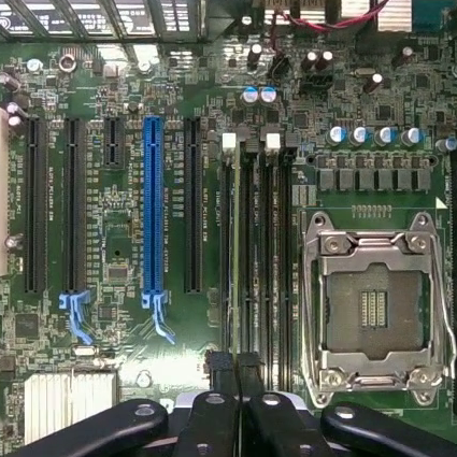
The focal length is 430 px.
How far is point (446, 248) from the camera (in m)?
0.229
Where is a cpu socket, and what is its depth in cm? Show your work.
Position in the image: (375, 326)
Edges: (375, 230), (379, 389)
Size in pixels = sqrt((379 - 375)^2 + (389 - 230)^2) = 159 px
Physical size ≈ 8.4 cm
Depth = focal length * physical size / size in pixels = 430 * 8.4 / 159 = 22.7 cm
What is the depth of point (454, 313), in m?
0.227
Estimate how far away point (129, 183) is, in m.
0.225
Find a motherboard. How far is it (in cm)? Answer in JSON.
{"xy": [231, 195], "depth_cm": 22.5}
